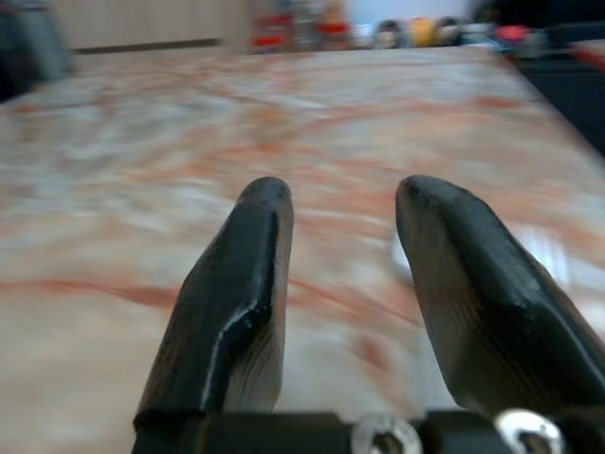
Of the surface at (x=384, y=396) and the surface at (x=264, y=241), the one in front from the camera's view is the surface at (x=264, y=241).
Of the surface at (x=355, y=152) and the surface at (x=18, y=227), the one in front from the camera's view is the surface at (x=18, y=227).
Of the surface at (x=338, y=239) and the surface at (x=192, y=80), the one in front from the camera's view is the surface at (x=338, y=239).
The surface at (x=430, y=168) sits 355 mm from the camera.
